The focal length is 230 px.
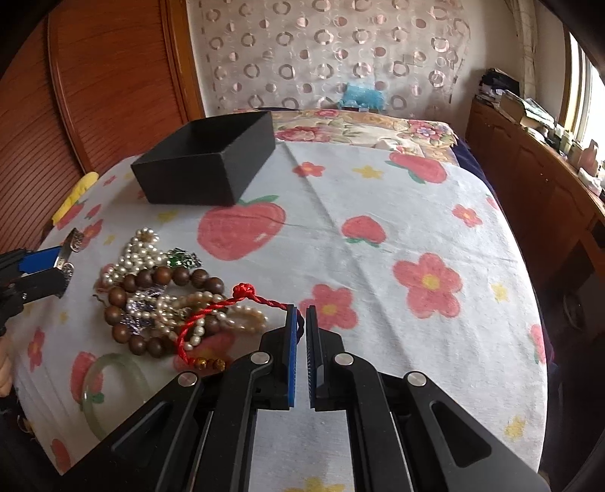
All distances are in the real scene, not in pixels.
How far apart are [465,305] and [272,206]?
0.585 feet

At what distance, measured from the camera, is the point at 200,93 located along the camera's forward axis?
1.743m

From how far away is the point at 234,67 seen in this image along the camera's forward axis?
5.003 ft

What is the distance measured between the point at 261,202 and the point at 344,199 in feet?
0.252

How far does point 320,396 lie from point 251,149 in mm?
224

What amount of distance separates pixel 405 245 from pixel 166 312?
0.176 meters

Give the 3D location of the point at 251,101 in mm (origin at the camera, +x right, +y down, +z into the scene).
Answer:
(-464, -1426, 1792)

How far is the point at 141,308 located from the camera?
0.124 metres

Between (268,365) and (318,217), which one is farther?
(318,217)

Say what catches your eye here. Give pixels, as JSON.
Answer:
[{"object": "red braided cord bracelet", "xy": [244, 291]}, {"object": "pale green jade bangle", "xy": [114, 394]}]

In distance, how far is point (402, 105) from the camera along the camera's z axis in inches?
59.72

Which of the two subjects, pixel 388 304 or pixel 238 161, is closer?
pixel 388 304

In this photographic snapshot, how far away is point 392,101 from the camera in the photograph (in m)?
1.528

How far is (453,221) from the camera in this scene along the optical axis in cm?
18.2

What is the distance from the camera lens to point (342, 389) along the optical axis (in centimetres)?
6.7

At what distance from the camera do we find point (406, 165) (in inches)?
9.77

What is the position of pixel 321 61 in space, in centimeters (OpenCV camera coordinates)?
(16.0, -158.3, 140.9)

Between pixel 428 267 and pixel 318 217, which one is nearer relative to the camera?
pixel 428 267
